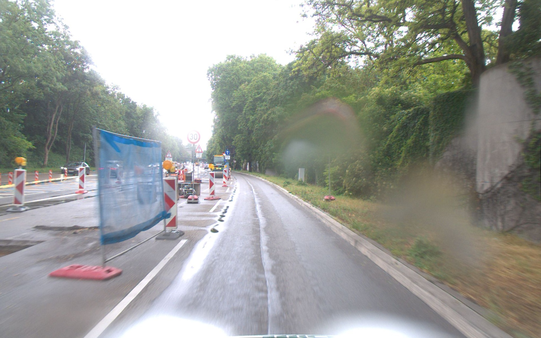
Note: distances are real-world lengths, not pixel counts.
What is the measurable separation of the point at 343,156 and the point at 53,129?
47.5 metres

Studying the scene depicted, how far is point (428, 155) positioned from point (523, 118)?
350 inches

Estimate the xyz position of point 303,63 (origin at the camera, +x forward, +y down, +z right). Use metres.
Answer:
(21.03, -4.53, 1.29)

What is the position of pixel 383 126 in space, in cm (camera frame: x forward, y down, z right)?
(2308, -195, 550)

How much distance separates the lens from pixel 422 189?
20.4 meters

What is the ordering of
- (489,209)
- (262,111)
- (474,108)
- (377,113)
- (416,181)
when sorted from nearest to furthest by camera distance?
(489,209) → (474,108) → (416,181) → (377,113) → (262,111)

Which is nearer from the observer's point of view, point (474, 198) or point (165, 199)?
point (165, 199)

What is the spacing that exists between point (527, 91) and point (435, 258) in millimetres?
6816

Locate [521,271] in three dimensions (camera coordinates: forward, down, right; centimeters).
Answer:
(600, 133, 325)

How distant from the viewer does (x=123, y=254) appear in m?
7.16

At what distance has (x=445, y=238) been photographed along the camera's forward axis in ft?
27.9

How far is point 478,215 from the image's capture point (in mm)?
12776

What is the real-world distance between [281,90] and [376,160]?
4511cm

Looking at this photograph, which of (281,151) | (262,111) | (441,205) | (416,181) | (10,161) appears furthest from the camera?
(262,111)

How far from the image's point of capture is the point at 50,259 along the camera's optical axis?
24.3ft

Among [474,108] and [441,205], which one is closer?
[474,108]

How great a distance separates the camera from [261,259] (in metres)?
7.57

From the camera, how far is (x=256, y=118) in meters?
79.1

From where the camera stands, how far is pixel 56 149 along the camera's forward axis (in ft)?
221

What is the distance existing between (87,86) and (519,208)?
56602 mm

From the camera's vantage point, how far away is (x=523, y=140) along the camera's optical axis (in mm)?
11364

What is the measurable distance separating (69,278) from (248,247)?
337 cm

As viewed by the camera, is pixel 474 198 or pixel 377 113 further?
pixel 377 113
